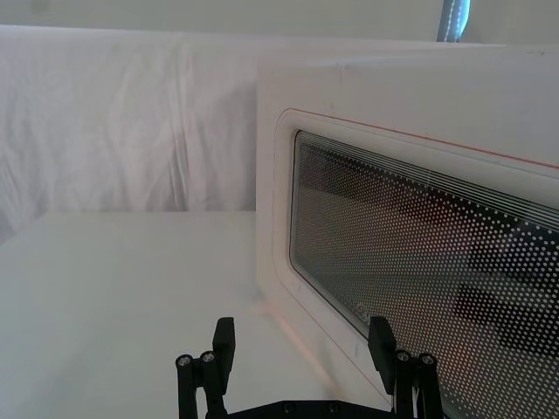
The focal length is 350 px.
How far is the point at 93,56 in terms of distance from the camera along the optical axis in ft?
1.898

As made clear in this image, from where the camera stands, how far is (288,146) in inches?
11.51

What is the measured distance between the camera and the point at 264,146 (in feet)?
1.070

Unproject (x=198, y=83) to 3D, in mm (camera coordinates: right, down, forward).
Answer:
(-148, -226, 613)

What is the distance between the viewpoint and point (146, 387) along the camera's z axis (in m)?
0.289

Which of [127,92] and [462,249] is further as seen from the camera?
[127,92]

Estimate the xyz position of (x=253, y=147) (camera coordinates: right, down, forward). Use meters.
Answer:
(-0.054, -0.119, 0.664)

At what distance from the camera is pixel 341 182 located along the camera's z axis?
0.810 ft

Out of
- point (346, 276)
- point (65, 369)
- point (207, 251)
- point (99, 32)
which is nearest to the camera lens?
point (346, 276)

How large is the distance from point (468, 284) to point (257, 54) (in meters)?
0.553

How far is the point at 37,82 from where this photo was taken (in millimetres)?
584

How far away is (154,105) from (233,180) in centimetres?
19.8

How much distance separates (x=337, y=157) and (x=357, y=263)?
7.6 centimetres

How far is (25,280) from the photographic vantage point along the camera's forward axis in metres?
0.425

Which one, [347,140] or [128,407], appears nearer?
[347,140]

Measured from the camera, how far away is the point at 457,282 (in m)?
0.179

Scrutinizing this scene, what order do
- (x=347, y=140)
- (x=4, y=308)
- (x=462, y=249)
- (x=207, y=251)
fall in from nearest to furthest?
(x=462, y=249)
(x=347, y=140)
(x=4, y=308)
(x=207, y=251)

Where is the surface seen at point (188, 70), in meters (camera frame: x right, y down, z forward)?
(-0.164, -0.245, 0.603)

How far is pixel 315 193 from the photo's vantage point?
0.276 meters

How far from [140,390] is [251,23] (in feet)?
2.582

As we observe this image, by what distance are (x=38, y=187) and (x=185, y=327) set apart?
0.494m

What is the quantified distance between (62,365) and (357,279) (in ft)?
0.902

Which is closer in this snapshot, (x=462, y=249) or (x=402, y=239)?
(x=462, y=249)
